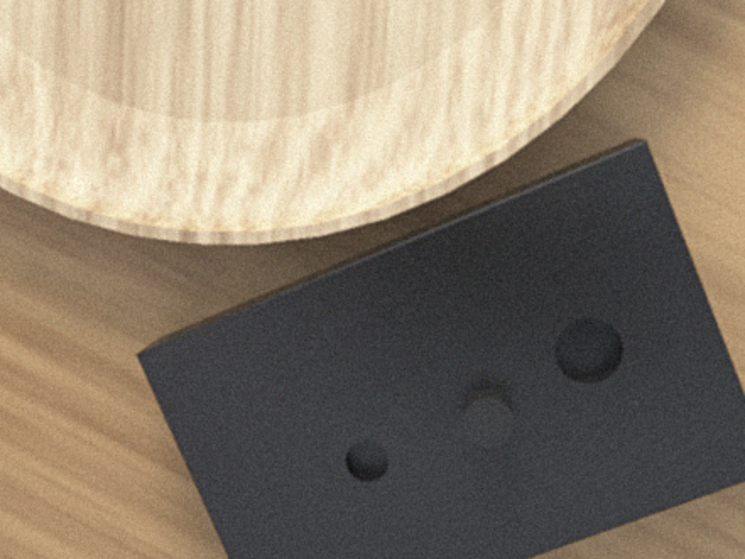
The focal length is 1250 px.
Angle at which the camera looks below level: 81°
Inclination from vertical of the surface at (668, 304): 90°
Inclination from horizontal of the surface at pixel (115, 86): 0°
